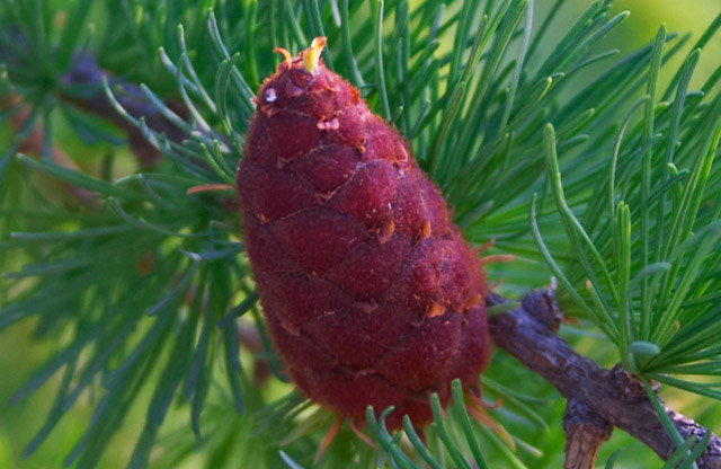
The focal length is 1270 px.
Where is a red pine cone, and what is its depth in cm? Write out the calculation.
Position in the image: (356, 251)
Edge pixels: (282, 52), (424, 421)
Size in the image = √((424 - 282)² + (421 - 52)²) = 395 px
True size ≈ 3.3 cm
Depth = focal length × true size / size in the image = 1270 × 3.3 / 395 = 10.6 cm
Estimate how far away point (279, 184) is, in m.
0.104
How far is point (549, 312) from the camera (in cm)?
12.0
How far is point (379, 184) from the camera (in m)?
0.104
